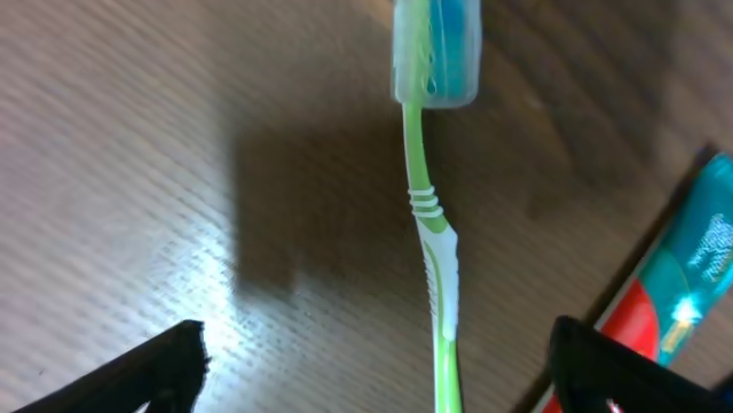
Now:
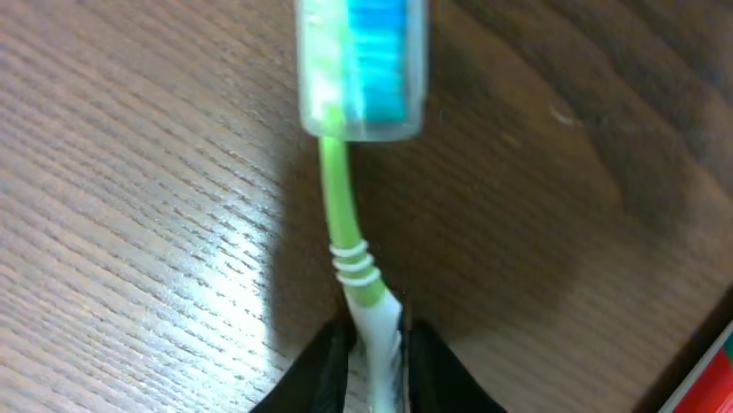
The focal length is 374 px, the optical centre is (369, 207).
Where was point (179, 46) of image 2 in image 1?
[259, 29]
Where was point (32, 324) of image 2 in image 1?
[113, 243]
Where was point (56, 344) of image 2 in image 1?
[130, 261]
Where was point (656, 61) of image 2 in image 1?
[596, 67]
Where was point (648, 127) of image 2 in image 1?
[590, 113]
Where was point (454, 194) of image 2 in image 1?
[453, 154]
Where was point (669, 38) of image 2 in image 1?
[604, 52]
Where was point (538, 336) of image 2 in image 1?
[510, 267]
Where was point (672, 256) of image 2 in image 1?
[606, 209]
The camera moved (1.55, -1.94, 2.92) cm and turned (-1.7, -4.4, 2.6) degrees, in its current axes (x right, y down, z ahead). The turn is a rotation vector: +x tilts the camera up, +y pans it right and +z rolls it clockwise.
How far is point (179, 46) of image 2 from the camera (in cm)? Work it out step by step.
Match in image 1: (259, 29)
Lens distortion: small
With the camera's turn undone = (259, 29) rotated by (1.7, 4.4, -2.6) degrees = (280, 24)
Parallax in x = 280 - 179 = 101 px
Pixels from centre = 280 - 369 = -89 px
Depth = (focal length · move right - pixels from centre · move ahead) / parallax = (374 · 1.55 - (-89) · 2.92) / 101 = (579.7 - (-259.88)) / 101 = 839.58 / 101 = 8.3 cm
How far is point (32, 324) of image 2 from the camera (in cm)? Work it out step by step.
Match in image 1: (113, 243)
Lens distortion: small
With the camera's turn undone = (113, 243) rotated by (1.7, 4.4, -2.6) degrees = (155, 241)
Parallax in x = 155 - 32 = 123 px
Pixels from centre = 155 - 369 = -214 px
Depth = (focal length · move right - pixels from centre · move ahead) / parallax = (374 · 1.55 - (-214) · 2.92) / 123 = (579.7 - (-624.88)) / 123 = 1204.58 / 123 = 9.8 cm
